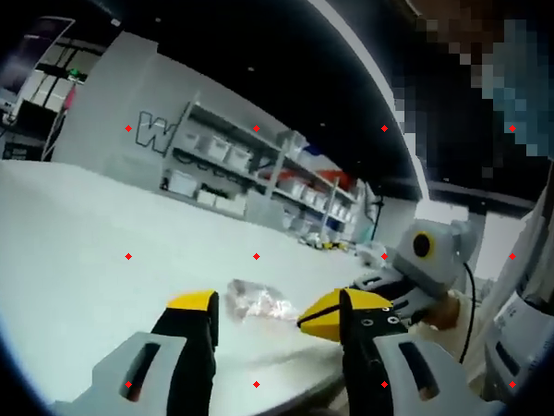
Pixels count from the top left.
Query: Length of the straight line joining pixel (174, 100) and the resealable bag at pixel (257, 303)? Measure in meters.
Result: 3.05 m
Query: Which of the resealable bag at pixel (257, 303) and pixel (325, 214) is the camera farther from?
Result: Pixel (325, 214)
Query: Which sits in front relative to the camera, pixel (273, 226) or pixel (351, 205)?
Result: Pixel (273, 226)
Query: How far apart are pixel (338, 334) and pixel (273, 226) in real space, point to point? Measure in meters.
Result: 1.70 m
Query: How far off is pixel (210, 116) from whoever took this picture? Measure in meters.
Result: 2.27 m
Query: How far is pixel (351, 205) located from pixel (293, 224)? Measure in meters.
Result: 1.93 m
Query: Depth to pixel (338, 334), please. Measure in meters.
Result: 0.12 m
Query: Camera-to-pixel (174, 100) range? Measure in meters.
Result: 2.27 m
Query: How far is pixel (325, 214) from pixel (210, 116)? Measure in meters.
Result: 2.60 m
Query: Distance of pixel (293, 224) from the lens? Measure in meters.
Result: 3.67 m
